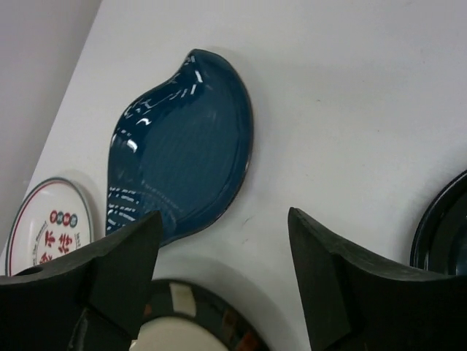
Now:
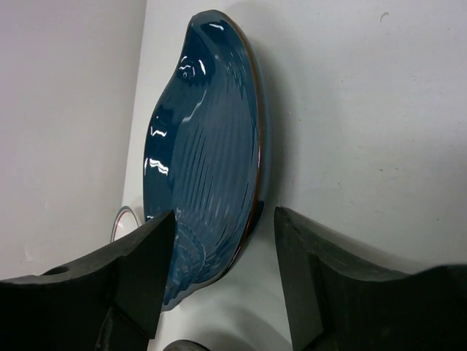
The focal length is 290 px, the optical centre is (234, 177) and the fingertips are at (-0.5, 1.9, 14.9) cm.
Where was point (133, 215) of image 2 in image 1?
[72, 187]
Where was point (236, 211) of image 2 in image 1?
[214, 192]
